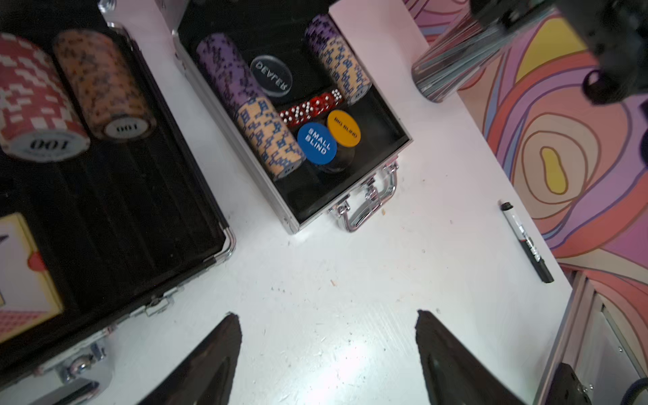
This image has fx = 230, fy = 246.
Report fingertip-to-striped cup range. In inches, please. Leave out the unit. 16.1
From the fingertips, how would one move along the gripper's axes to arrive at the smaller silver case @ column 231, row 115, in inches? Leave out the unit. Use signs: + is right and down and forward. [-3.4, -2.3, +6.3]
